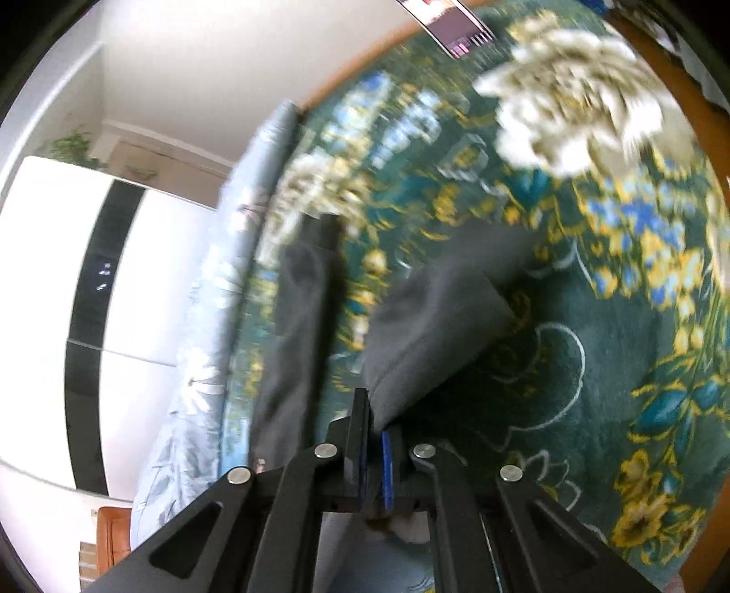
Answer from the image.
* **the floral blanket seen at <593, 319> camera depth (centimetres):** 13.2
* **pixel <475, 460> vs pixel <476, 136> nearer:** pixel <475, 460>
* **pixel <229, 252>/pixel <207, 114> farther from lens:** pixel <207, 114>
